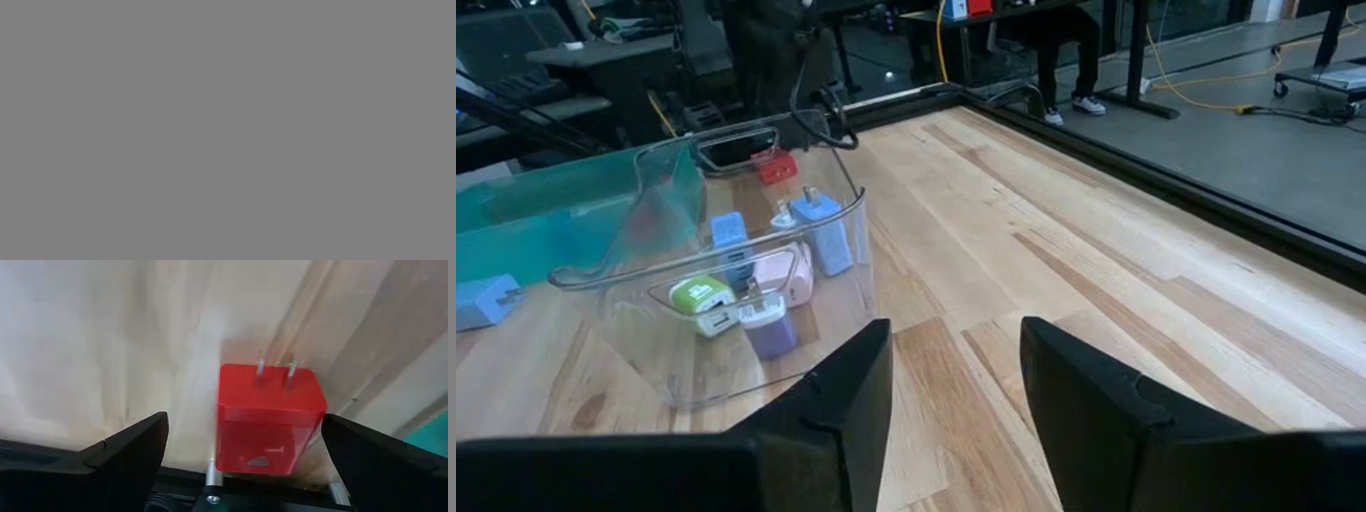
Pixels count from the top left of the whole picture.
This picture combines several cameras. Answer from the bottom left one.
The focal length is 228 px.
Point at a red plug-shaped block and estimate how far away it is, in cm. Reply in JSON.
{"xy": [269, 424], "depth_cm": 10.1}
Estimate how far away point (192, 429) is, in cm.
15.1
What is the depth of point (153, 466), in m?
0.090
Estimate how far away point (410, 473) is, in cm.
6.1
